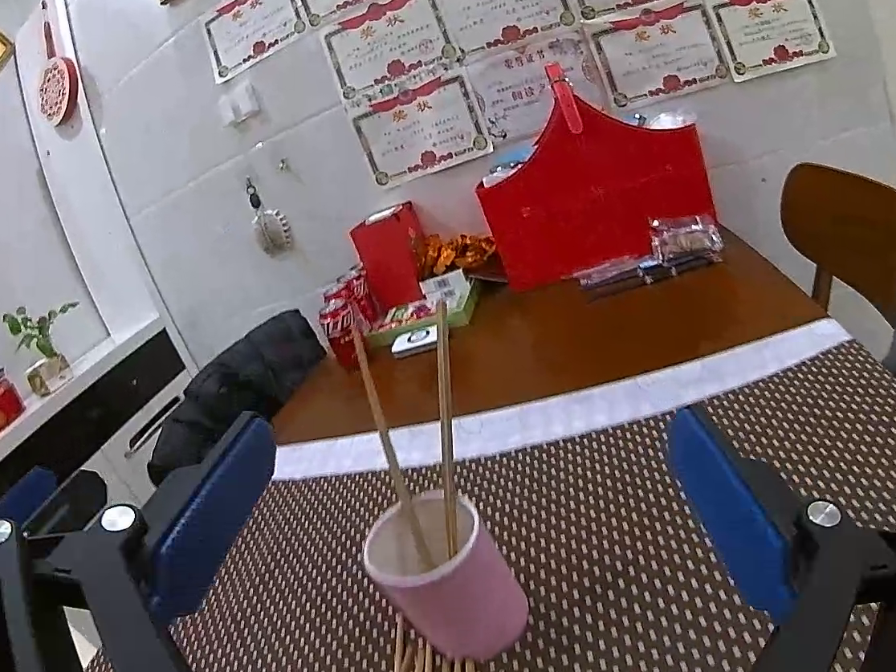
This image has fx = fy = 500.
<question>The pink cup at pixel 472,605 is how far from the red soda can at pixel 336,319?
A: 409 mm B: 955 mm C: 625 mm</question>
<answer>C</answer>
